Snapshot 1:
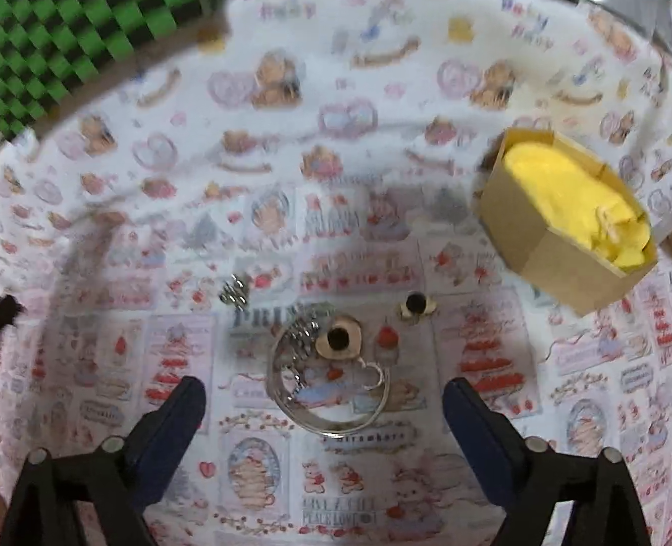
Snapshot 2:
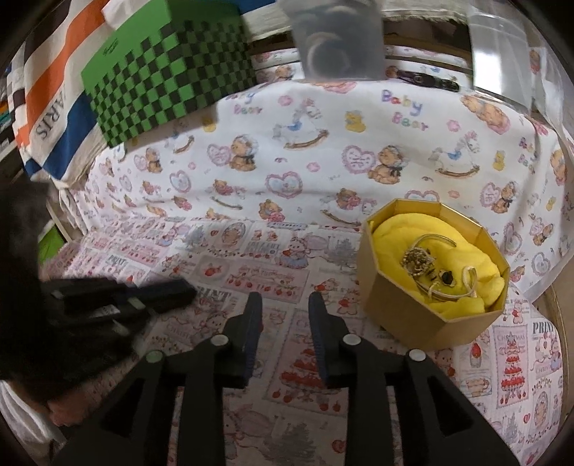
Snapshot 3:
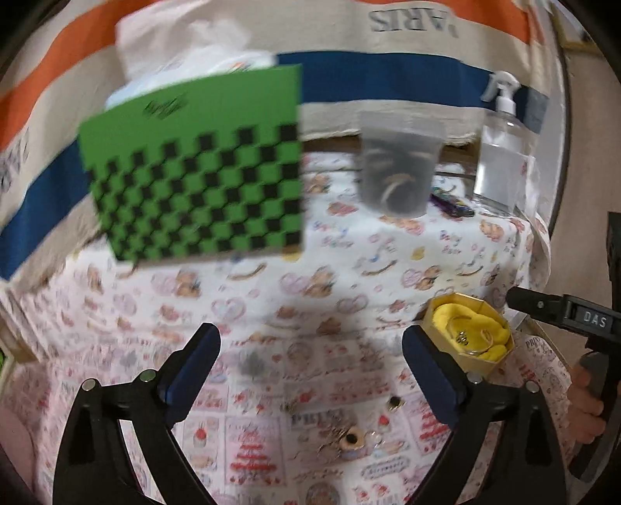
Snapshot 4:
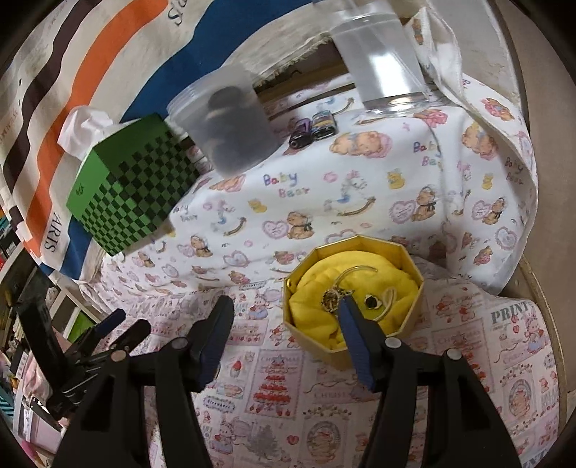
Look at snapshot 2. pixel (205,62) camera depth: 5.4 inches
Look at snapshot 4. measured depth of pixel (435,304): 6.5 inches
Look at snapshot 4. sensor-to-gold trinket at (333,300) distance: 7.4 inches
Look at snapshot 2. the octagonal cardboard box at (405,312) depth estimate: 4.1 inches
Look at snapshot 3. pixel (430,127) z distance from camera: 6.9 inches
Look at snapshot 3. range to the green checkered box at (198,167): 5.4 inches
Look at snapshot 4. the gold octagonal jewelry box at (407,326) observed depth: 5.2 inches
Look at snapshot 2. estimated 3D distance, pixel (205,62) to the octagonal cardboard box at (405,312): 9.6 inches
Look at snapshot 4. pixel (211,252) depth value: 10.5 inches
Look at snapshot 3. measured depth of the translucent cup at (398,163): 7.8 inches
